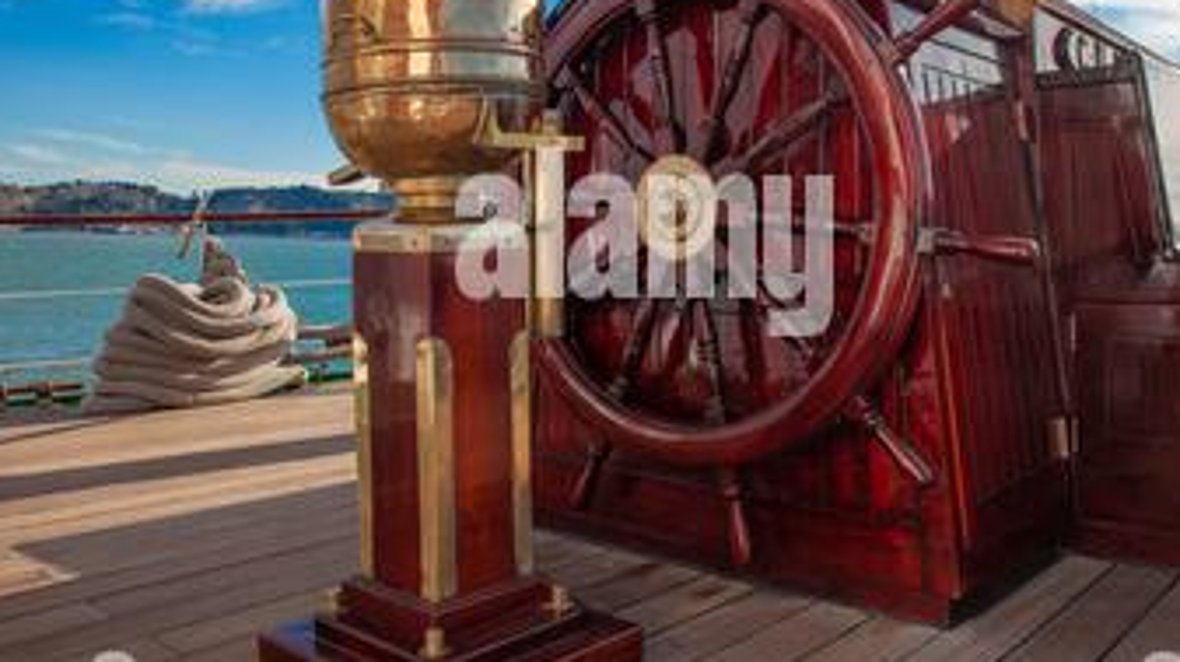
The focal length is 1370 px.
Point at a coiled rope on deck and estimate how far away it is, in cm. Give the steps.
Pixel: (197, 341)
Endpoints: (96, 373), (292, 313)
Apparent size = sqrt((292 - 96)^2 + (373 - 313)^2) = 205 px
Real size ≈ 73.8 cm
Distance = focal length * real size / apparent size = 1370 * 73.8 / 205 = 493.2 cm
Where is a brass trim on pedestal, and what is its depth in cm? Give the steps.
Pixel: (435, 471)
Endpoints: (432, 338), (439, 600)
Apparent size = sqrt((439 - 432)^2 + (600 - 338)^2) = 262 px
Real size ≈ 42.0 cm
Distance = focal length * real size / apparent size = 1370 * 42.0 / 262 = 219.6 cm
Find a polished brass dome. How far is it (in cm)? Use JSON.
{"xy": [428, 64], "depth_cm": 210.4}
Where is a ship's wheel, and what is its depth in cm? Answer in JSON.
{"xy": [705, 120], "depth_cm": 294.3}
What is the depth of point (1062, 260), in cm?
315.3
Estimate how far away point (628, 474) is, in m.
3.128
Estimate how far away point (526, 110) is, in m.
2.229
